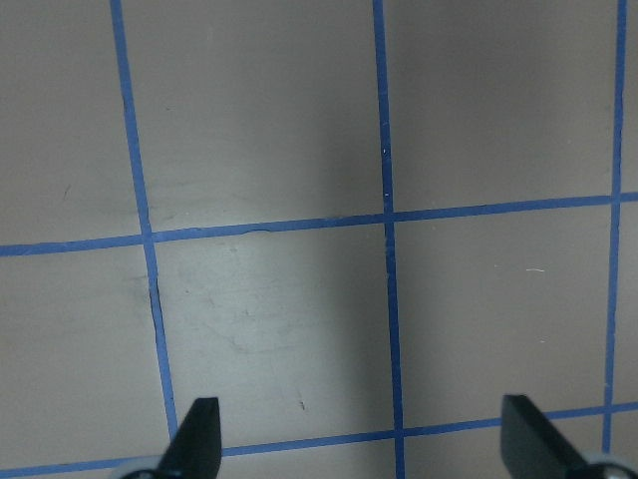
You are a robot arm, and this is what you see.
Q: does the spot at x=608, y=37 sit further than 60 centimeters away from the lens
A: no
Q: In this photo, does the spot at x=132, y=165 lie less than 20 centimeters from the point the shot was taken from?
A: no
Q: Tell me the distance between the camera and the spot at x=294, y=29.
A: In this image, the depth of the spot at x=294, y=29 is roughly 43.4 centimeters.
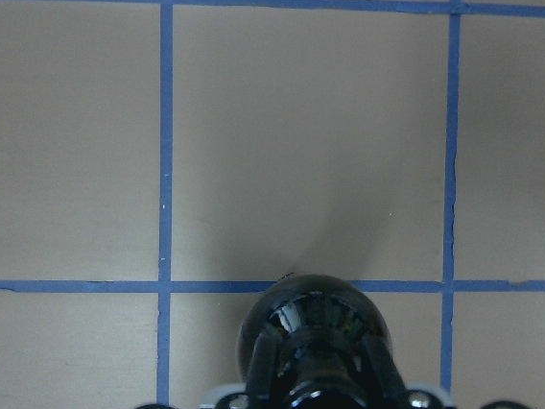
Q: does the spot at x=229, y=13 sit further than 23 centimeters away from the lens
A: yes
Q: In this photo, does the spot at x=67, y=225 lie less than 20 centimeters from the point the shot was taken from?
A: no
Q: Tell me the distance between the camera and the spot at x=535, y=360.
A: In this image, the depth of the spot at x=535, y=360 is roughly 38.4 centimeters.
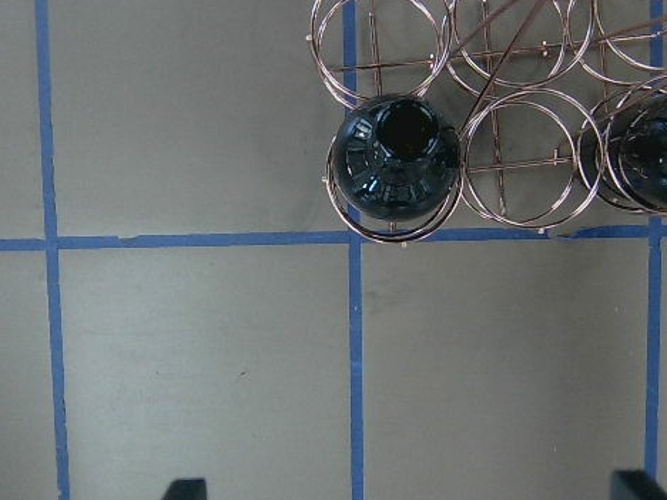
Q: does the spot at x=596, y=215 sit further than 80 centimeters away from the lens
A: no
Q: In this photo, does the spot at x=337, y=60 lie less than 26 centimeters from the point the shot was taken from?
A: no
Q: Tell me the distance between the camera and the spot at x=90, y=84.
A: In this image, the depth of the spot at x=90, y=84 is roughly 53.0 centimeters.
